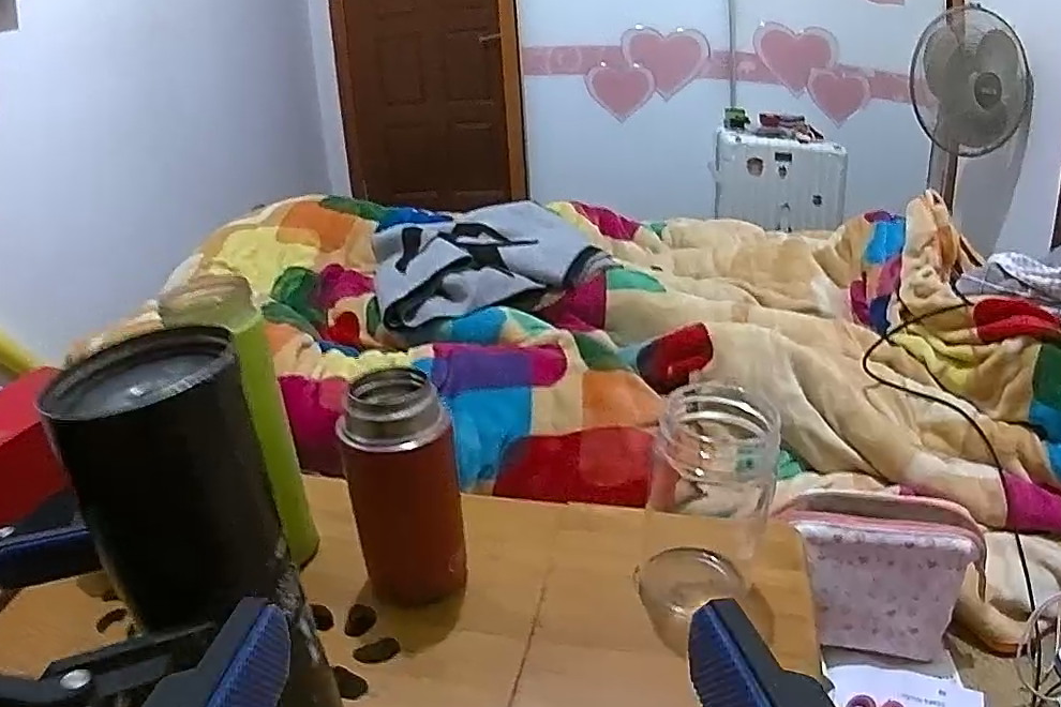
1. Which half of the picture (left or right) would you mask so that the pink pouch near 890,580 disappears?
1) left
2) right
2)
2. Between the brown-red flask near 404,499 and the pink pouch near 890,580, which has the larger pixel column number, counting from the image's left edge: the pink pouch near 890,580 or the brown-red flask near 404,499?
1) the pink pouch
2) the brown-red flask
1)
